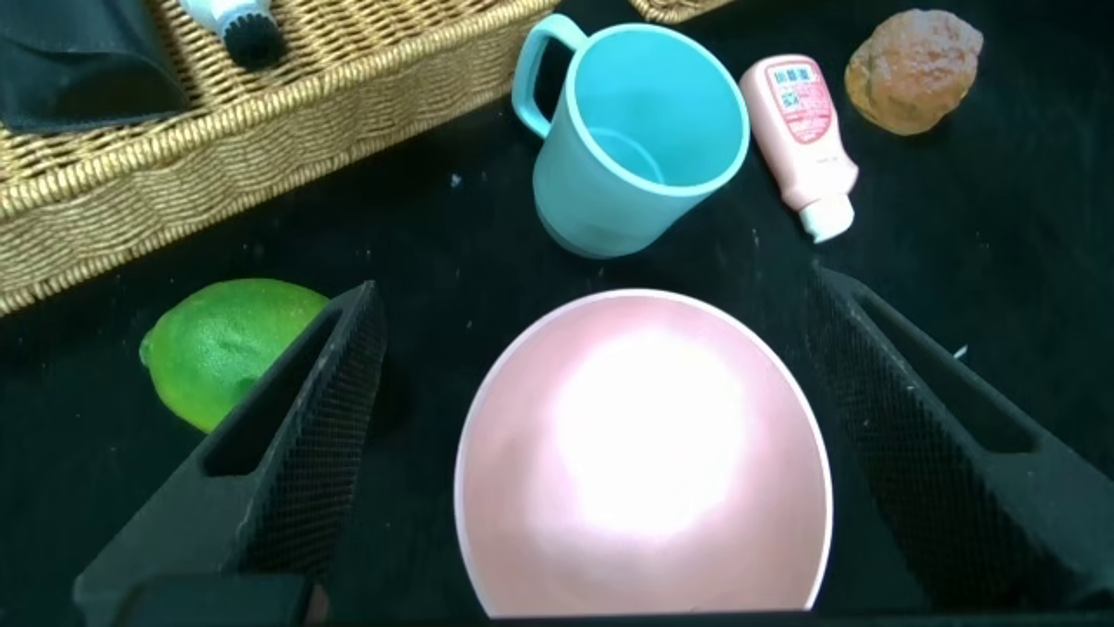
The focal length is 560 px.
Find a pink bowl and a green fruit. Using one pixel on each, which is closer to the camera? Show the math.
Pink bowl: pixel (644, 462), depth ~ 27.3 cm
Green fruit: pixel (227, 349), depth ~ 19.6 cm
Compare the depths: 19.6 < 27.3
Closer to the camera: green fruit
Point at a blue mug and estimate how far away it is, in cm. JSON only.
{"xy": [636, 140], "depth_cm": 29.8}
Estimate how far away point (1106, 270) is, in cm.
39.8
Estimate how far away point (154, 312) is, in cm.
24.7
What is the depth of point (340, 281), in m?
0.27
